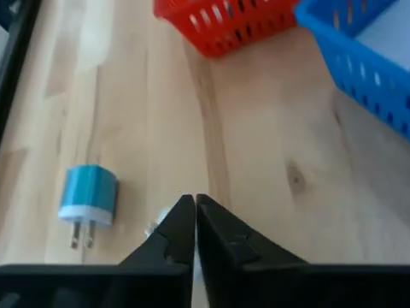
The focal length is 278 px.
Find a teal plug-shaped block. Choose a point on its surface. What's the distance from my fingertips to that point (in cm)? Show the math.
Where the fingertips would meet: pixel (195, 205), depth ≈ 11.0 cm
Teal plug-shaped block: pixel (88, 197), depth ≈ 17.1 cm
Ahead = object depth - fingertip depth = 17.1 - 11.0 = 6.1 cm
Right of the fingertips ≈ -6.1 cm
Down from the fingertips ≈ 0.6 cm
Straight-line distance = √(ahead² + right² + down²) = √(6.1² + (-6.1)² + 0.6²) = 8.6 cm
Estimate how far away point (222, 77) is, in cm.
19.4
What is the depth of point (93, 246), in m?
0.19
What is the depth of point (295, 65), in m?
0.17
